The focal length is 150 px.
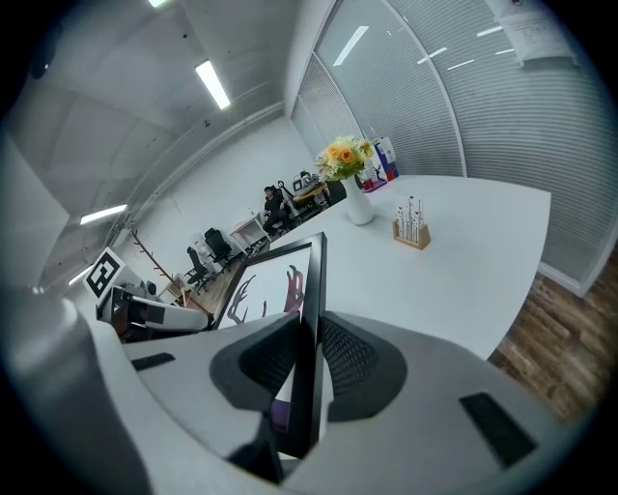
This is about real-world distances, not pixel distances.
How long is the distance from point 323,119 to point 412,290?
279.6cm

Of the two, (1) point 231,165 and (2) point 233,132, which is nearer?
(2) point 233,132

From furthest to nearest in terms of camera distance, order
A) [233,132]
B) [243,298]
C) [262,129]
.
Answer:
[262,129] > [233,132] > [243,298]

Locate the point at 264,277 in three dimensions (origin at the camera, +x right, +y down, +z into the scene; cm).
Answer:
(-5.5, 4.0, 16.1)

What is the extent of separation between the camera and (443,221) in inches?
14.10

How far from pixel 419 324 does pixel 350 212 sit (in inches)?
18.81

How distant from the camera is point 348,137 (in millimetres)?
389

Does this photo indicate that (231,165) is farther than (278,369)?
Yes

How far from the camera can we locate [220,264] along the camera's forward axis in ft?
12.154

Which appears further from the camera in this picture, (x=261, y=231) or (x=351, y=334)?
(x=261, y=231)

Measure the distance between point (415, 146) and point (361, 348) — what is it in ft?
5.130

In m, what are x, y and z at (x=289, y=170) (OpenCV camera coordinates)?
(-0.606, -1.931, 3.628)

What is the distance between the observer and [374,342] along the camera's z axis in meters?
0.061

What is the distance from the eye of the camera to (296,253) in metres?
0.164

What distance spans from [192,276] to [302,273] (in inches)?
180.02

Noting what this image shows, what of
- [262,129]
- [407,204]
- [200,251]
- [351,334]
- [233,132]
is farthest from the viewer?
[200,251]

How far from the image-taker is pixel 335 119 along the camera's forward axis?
68.59 inches

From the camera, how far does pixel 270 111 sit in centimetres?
281.1

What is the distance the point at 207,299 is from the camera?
9.051 ft

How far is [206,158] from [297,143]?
249.8 centimetres

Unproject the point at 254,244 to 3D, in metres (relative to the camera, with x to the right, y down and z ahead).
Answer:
(-1.582, 0.024, 3.856)

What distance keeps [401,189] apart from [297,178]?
1793 mm

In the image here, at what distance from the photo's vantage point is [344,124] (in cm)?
166.6
